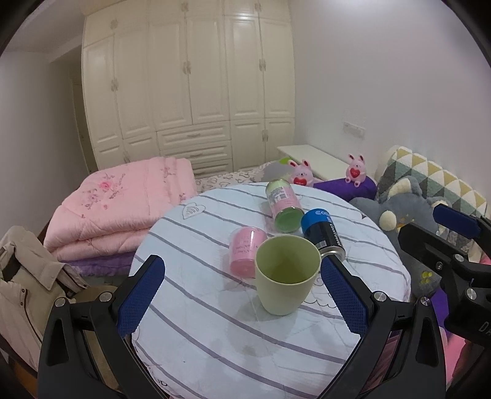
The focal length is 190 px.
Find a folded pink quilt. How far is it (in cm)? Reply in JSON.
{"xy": [122, 208], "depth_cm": 80.0}
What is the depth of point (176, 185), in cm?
112.4
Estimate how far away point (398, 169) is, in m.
0.735
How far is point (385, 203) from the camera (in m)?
0.712
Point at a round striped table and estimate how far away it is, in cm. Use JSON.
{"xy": [199, 322], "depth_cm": 22.7}
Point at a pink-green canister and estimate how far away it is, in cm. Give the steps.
Pixel: (282, 204)
Opposite edges: (270, 209), (299, 201)
Size in the image = sqrt((299 - 270)^2 + (209 - 201)^2) = 30 px
Actual size ≈ 6.3 cm
Distance = focal length * actual size / size in the image = 190 * 6.3 / 30 = 39.9 cm
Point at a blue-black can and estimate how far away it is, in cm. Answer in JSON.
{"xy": [323, 233], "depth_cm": 29.6}
